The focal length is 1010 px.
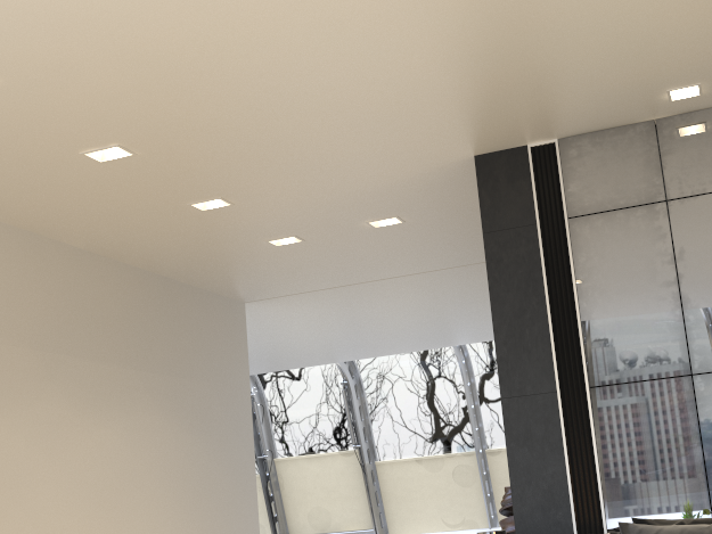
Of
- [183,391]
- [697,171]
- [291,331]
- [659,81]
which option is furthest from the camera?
[291,331]

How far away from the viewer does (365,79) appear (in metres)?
4.37

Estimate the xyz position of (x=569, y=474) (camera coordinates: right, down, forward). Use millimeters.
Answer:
(1052, 1024, 4906)

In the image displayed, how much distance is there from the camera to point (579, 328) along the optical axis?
5.03 metres

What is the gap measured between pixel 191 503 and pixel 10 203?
8.93ft

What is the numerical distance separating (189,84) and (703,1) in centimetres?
209

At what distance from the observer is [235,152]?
5.10 metres

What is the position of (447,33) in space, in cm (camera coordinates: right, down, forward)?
(36, -92, 401)

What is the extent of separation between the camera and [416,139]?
5.12 meters

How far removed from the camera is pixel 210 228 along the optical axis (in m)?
6.35

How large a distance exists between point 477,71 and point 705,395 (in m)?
1.89

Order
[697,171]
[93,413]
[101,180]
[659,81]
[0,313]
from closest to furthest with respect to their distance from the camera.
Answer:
[659,81], [697,171], [101,180], [0,313], [93,413]

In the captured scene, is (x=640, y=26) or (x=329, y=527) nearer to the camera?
(x=640, y=26)

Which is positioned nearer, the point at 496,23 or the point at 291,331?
the point at 496,23

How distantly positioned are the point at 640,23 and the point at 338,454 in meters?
10.3

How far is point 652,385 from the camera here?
15.9 ft

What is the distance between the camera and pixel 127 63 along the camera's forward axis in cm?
406

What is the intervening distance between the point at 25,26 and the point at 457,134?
219 centimetres

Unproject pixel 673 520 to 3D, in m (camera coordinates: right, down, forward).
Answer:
(1.51, 1.20, 4.68)

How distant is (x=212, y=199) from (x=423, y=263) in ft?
7.72

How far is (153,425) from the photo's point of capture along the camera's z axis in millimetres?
6963

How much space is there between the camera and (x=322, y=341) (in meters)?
10.7

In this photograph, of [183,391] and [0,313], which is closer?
[0,313]
